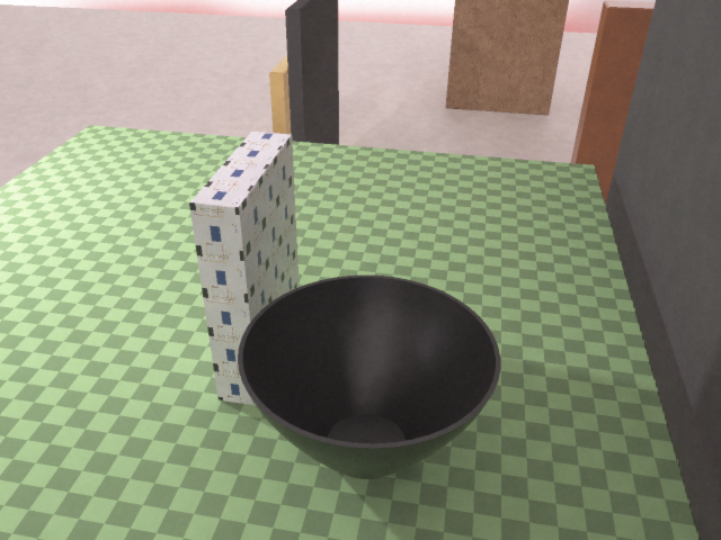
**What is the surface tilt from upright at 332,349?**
About 31 degrees.

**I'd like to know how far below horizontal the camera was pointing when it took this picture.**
About 33 degrees.

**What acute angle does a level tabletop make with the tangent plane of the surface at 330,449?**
About 71 degrees.

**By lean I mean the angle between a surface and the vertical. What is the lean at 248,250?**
About 1 degree.

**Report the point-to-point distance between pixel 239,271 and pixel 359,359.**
About 177 mm.

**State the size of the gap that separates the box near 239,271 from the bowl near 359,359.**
About 9 mm.

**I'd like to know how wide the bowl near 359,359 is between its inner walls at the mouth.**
About 235 mm.

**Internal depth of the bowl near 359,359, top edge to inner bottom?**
About 131 mm.

